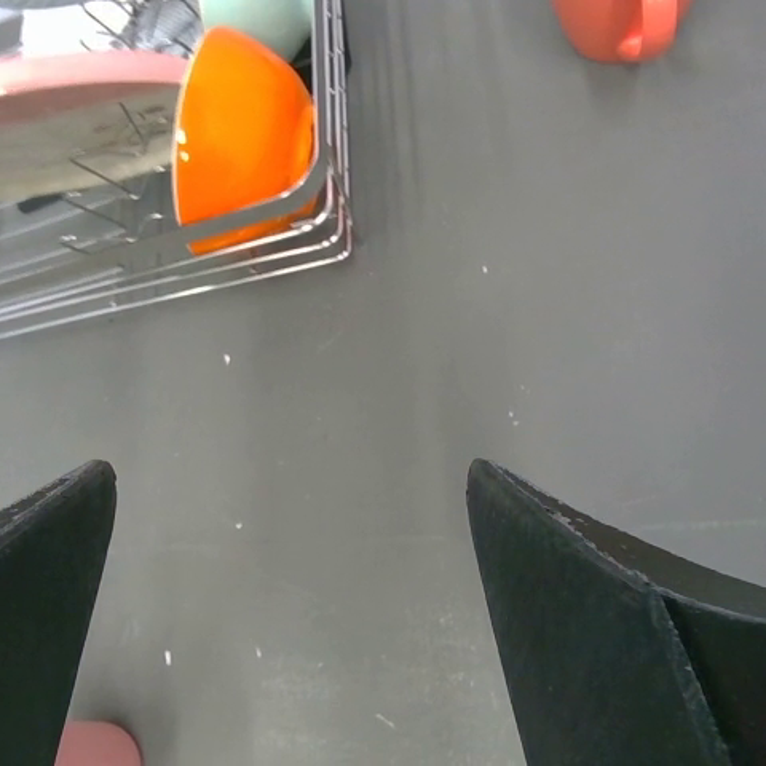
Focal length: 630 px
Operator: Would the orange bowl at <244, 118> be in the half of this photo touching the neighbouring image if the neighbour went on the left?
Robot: Yes.
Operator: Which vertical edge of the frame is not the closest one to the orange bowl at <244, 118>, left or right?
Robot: Right.
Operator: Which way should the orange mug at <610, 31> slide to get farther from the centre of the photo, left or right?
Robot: Right.
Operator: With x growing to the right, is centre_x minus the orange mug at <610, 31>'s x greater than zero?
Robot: No.
